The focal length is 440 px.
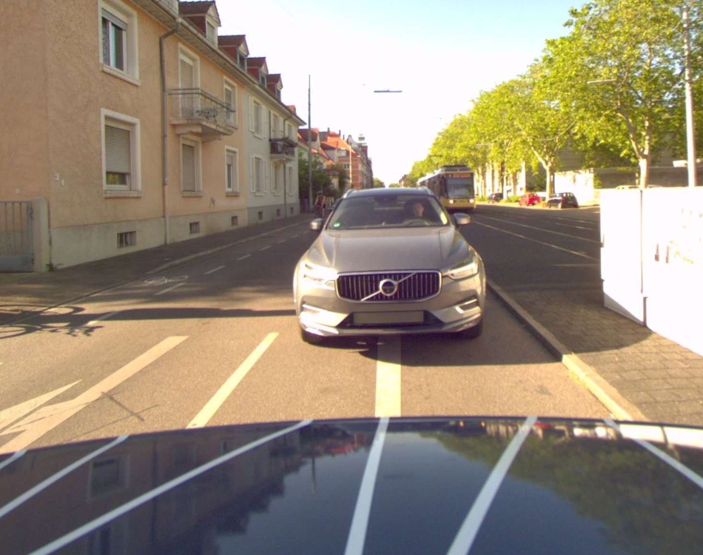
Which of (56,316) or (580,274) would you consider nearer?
(56,316)

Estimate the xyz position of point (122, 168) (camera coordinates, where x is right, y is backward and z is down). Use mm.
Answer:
(-6392, -12426, -3100)

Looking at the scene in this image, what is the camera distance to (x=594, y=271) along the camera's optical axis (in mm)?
8046

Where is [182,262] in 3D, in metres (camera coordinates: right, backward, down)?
(-4.34, -11.83, -0.47)

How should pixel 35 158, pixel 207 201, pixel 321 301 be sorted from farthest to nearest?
pixel 207 201 > pixel 35 158 > pixel 321 301

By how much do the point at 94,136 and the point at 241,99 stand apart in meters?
11.3

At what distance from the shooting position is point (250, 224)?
22.7 metres

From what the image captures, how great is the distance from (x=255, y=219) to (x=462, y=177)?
582 inches

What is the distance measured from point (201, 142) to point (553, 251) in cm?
1326

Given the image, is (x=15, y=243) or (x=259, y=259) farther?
(x=259, y=259)

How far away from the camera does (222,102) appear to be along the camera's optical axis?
1853cm

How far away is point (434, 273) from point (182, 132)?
13.4 meters

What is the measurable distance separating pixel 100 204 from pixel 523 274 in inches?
403

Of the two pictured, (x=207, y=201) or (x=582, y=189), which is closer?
(x=207, y=201)

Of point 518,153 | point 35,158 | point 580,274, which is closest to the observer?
point 580,274

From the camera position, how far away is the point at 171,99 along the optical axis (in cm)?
1427

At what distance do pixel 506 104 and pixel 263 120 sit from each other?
28528 mm

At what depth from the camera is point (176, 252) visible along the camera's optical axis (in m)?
13.7

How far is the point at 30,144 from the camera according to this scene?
9.45 metres

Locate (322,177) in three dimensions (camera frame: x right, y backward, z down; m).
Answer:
(-2.50, -38.07, -8.90)

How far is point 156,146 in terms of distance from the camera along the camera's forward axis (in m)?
13.7

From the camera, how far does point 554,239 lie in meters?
13.2

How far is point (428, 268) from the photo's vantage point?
13.1 feet
